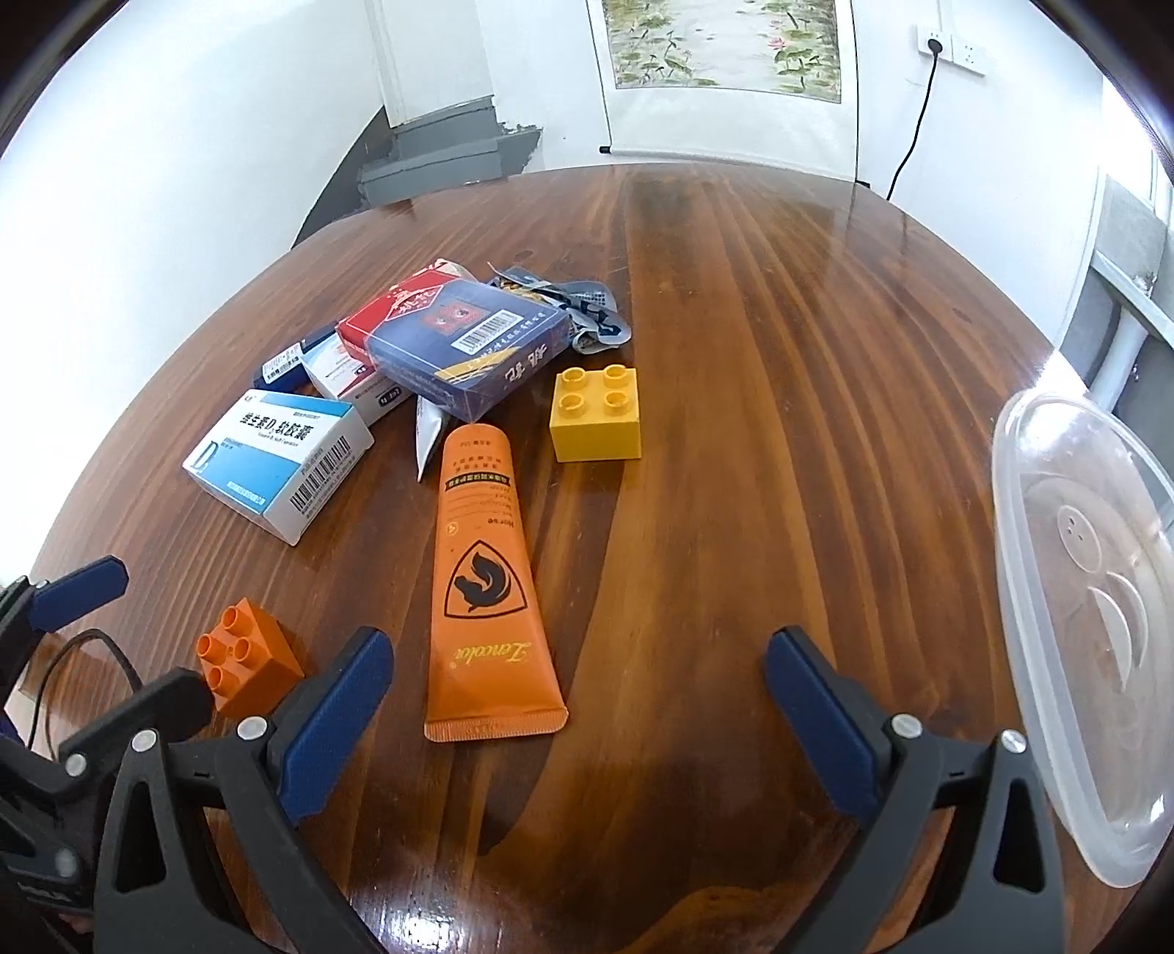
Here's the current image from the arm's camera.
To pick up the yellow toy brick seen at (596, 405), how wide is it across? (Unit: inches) Roughly 1.2 inches.
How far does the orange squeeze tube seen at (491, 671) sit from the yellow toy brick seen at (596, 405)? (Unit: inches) About 3.7 inches apart.
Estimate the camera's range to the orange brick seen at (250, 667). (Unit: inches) Approximately 4.2 inches.
